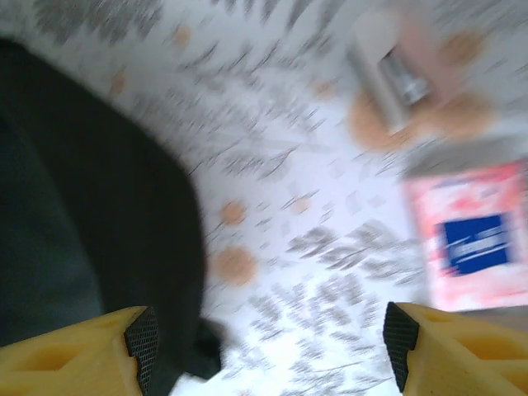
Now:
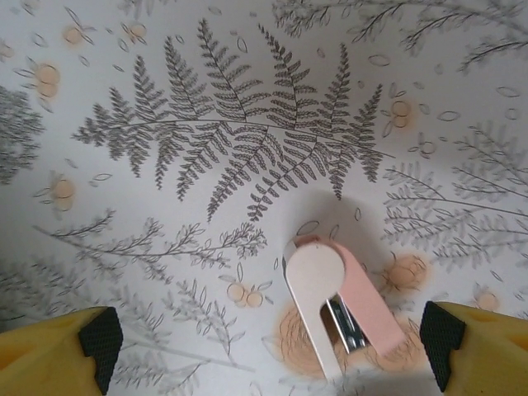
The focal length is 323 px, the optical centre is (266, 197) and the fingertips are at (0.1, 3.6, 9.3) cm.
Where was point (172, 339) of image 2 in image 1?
[265, 136]
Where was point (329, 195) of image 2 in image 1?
out of view
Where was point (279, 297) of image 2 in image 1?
[349, 88]
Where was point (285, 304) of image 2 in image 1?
[354, 94]
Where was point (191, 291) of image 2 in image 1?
[278, 94]
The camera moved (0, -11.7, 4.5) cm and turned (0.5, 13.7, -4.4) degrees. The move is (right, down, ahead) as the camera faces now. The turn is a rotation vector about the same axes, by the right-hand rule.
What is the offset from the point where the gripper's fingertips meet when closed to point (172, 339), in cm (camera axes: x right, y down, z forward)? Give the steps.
In image 1: (265, 136)
Lens distortion: small
With the camera's turn undone = (265, 136) rotated by (-0.5, -13.7, 4.4) degrees = (191, 134)
Shift in y = 134 - 339 = -205 px
Pixels from centre = 134 - 197 = -63 px
Depth = (focal length * move down - pixels from centre * move ahead) / shift = (323 * (-11.7) - (-63) * 4.5) / (-205) = (-3779.1 - (-283.5)) / (-205) = -3495.6 / (-205) = 17.1 cm
Right of the camera = (x - centre x) * depth / focal length = (172 - 266) * 17.1 / 323 = -5.0 cm
Down from the camera = (y - centre y) * depth / focal length = (339 - 197) * 17.1 / 323 = 7.5 cm
Offset = (right, down, depth) - fingertips = (-5.0, 7.5, 17.1) - (0.1, 3.6, 9.3) = (-5.1, 3.9, 7.8) cm
If I closed now, would that point be between the fingertips? no
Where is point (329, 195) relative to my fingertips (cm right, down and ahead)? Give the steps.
In image 1: out of view, so can't triangulate
Estimated depth: about 16.5 cm
Right of the camera = (x - centre x) * depth / focal length = (329 - 266) * 16.5 / 323 = 3.2 cm
Down from the camera = (y - centre y) * depth / focal length = (195 - 197) * 16.5 / 323 = -0.1 cm
Offset = (right, down, depth) - fingertips = (3.2, -0.1, 16.5) - (0.1, 3.6, 9.3) = (3.1, -3.7, 7.2) cm
If I closed now, would that point be between the fingertips? no
